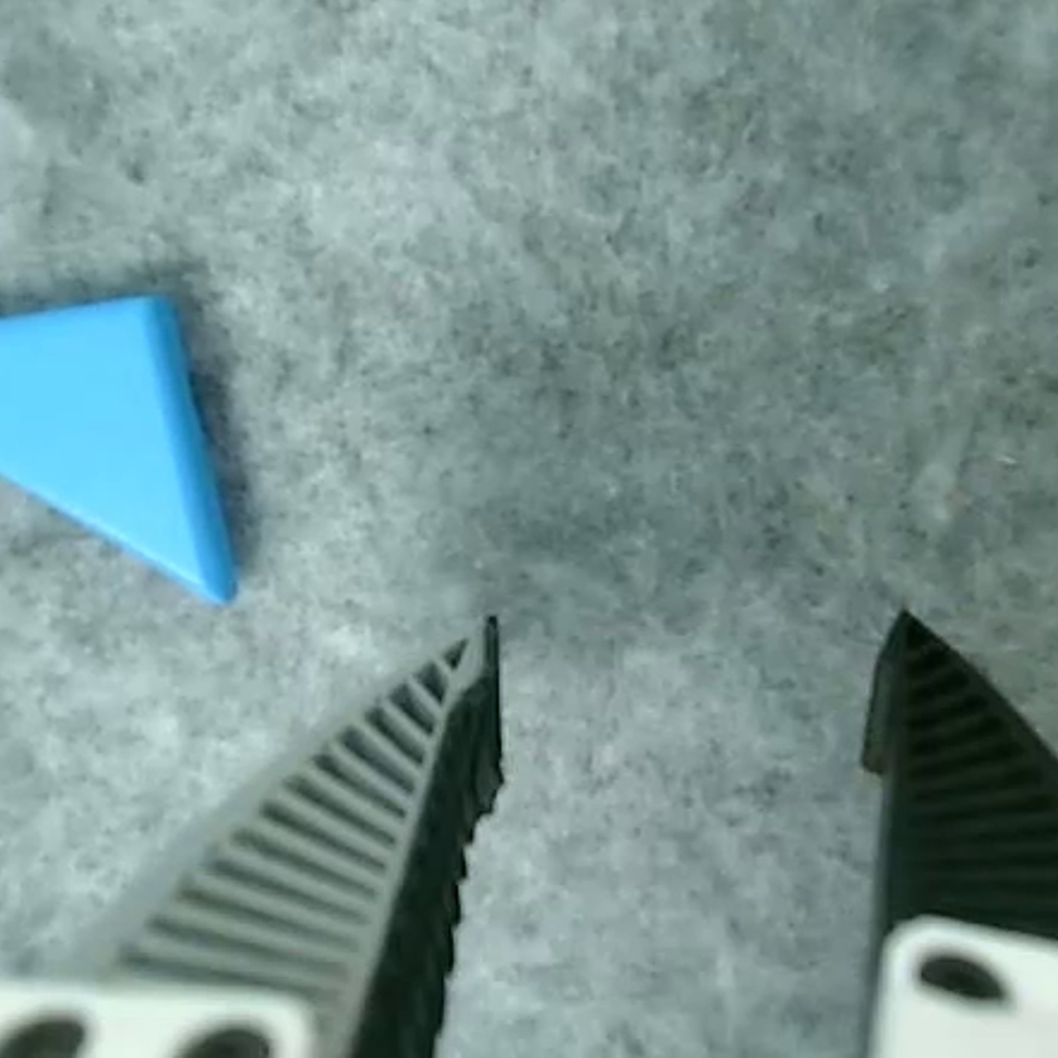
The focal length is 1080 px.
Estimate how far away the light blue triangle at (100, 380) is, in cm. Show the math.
Real size ≈ 2.4 cm
Edge pixels: (34, 493), (151, 295)
Size in pixels = sqrt((151 - 34)^2 + (493 - 295)^2) = 230 px
Distance from the camera = focal length * real size / size in pixels = 1080 * 2.4 / 230 = 11.3 cm
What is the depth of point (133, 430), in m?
0.11
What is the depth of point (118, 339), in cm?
11.0
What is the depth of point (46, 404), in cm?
11.1
